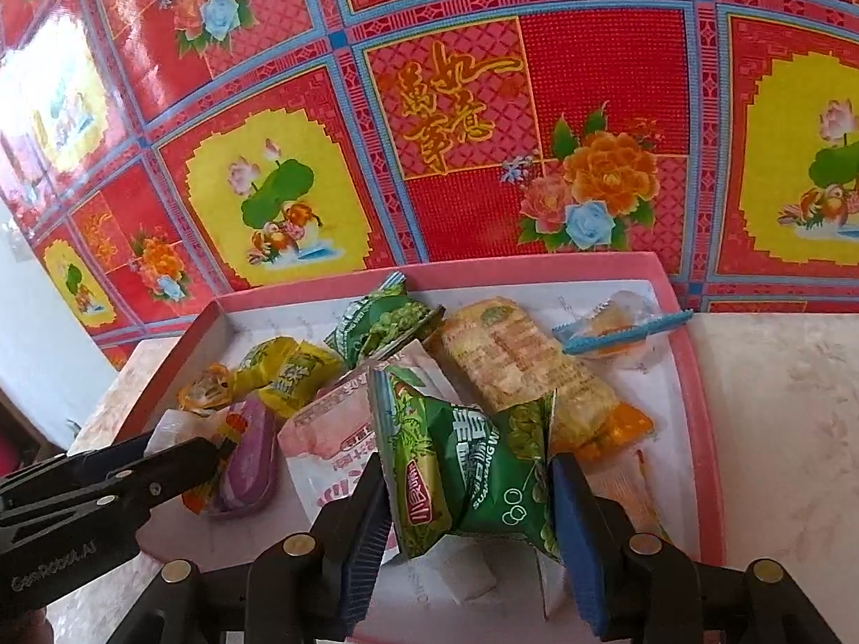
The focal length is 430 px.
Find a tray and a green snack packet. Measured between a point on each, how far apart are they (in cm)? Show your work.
Tray: at (414, 615), depth ≈ 12.4 cm
Green snack packet: at (461, 468), depth ≈ 10.8 cm
Offset in the image plane ≈ 6.2 cm
Depth offset = 12.4 − 10.8 = 1.6 cm
Total distance = √(offset in the image plane² + depth offset²) = √(6.2² + 1.6²) = 6.4 cm
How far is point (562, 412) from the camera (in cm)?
14.9
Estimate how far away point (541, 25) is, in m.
0.12
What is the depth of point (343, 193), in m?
0.19
